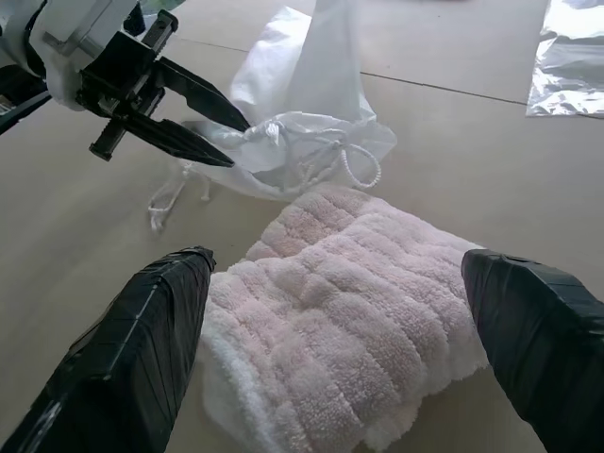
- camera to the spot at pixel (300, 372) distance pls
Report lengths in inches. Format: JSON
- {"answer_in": 4.9}
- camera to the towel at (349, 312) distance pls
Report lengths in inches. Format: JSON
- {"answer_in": 5.4}
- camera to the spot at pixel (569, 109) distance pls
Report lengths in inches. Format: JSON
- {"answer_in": 9.0}
